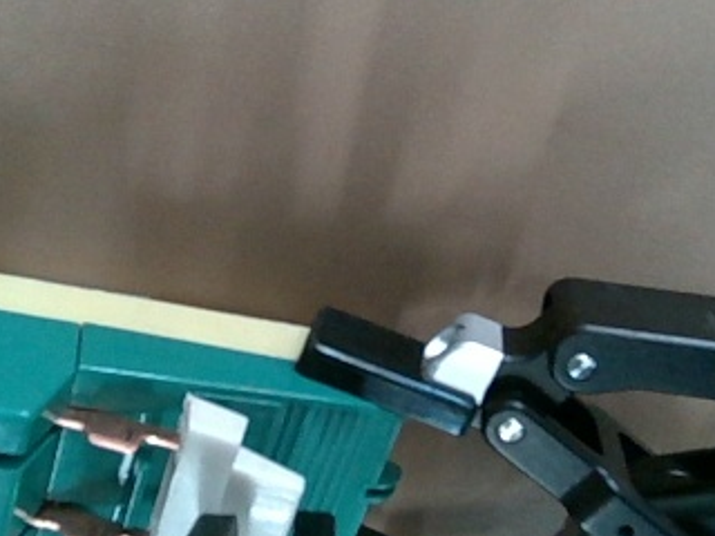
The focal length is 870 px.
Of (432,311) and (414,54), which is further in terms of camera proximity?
(432,311)

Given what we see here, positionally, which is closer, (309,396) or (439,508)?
(309,396)

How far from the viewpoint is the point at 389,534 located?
22.9 cm

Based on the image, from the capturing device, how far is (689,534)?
0.17 meters

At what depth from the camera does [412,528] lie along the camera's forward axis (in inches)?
9.06

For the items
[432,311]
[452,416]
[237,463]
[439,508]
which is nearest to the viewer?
[237,463]

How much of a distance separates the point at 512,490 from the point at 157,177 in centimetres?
12.8

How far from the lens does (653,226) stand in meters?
0.21

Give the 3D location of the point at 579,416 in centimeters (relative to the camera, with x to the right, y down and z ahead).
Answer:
(4.7, 3.1, 18.6)

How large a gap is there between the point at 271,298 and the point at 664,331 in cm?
8.2

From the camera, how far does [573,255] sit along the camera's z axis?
0.21 metres

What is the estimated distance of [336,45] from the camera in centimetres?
17.4

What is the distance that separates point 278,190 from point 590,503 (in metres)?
0.09

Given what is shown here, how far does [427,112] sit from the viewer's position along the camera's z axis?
0.606 ft

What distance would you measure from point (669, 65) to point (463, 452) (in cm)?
10.6

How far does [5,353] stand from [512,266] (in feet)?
0.38

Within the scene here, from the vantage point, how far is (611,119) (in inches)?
7.75

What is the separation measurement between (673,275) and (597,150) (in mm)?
42

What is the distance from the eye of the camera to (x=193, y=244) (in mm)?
183

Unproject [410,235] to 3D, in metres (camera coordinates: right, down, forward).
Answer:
(0.012, -0.007, 0.195)

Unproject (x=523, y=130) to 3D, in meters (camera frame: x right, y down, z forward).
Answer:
(0.037, -0.030, 0.192)

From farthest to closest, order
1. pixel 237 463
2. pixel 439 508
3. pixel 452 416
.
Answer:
pixel 439 508, pixel 452 416, pixel 237 463

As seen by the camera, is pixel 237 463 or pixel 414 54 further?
pixel 414 54
